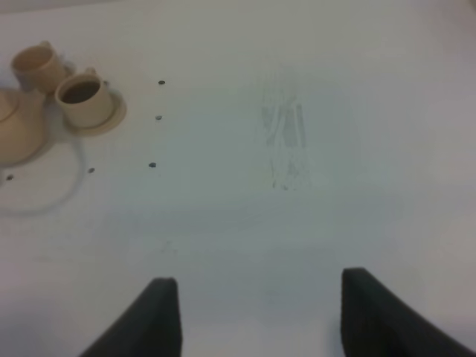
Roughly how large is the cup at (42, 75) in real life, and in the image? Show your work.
Actual span ≈ 6.2 cm
Edges: (26, 48), (52, 92)
Span in the image = √((52 − 26)² + (92 − 48)²) = 51 px
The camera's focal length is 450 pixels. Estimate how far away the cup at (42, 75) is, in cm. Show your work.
Depth = focal length × actual span / span in the image = 450 × 6.2 / 51 = 54.7 cm
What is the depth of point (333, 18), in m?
0.629
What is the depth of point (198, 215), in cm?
44.5
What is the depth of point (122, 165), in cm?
49.7
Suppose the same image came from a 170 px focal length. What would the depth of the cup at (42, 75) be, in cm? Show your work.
Depth = focal length × actual span / span in the image = 170 × 6.2 / 51 = 20.7 cm
